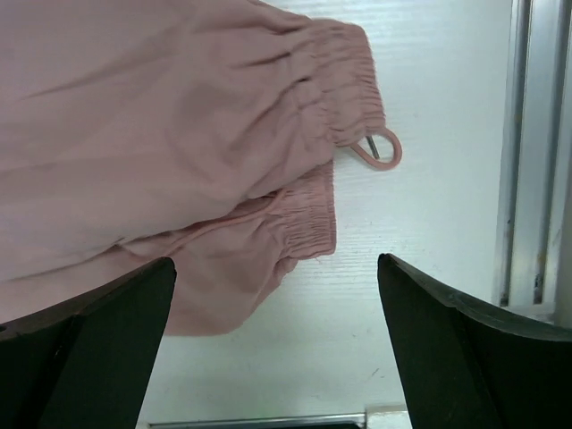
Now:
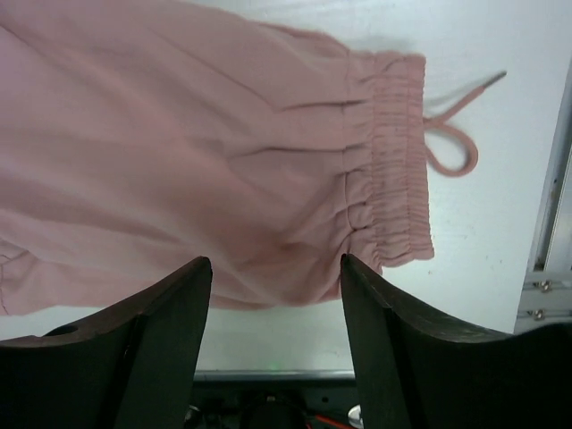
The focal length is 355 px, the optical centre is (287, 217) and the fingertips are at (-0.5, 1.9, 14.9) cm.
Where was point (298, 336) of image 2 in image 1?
[277, 377]
